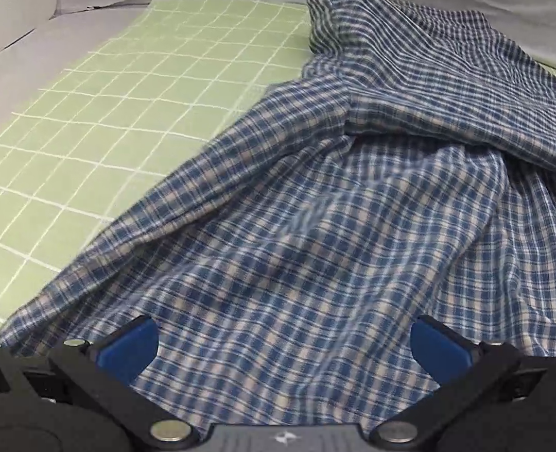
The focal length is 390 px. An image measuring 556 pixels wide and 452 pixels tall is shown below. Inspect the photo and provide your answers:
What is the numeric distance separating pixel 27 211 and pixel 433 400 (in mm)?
281

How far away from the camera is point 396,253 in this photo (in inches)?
7.60

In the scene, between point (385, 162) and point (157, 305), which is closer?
point (157, 305)

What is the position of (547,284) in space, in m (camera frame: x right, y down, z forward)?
(0.168, 0.036, 0.196)

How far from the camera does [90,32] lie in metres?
0.49

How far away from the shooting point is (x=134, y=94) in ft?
1.12

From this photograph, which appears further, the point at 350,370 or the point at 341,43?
the point at 341,43

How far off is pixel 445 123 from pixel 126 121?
10.14 inches

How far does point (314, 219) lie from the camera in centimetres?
19.5

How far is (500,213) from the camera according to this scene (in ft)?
0.76

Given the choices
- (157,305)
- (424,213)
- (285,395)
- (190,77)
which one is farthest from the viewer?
(190,77)

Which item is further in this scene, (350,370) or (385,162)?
(385,162)

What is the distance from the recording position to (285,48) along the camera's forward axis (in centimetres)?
40.1

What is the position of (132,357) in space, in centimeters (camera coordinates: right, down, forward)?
(-4.6, 4.1, 10.9)

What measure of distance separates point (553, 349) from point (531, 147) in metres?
0.15

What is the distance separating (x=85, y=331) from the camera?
17.8 centimetres

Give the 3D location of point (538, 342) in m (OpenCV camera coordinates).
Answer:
(0.125, 0.056, 0.147)

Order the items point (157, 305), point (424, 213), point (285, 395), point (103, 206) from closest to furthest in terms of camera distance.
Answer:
point (285, 395) → point (157, 305) → point (424, 213) → point (103, 206)

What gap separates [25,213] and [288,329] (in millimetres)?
209

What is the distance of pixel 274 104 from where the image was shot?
235 millimetres

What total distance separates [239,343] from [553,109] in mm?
342

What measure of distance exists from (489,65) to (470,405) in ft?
1.37

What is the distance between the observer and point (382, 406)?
0.15 m
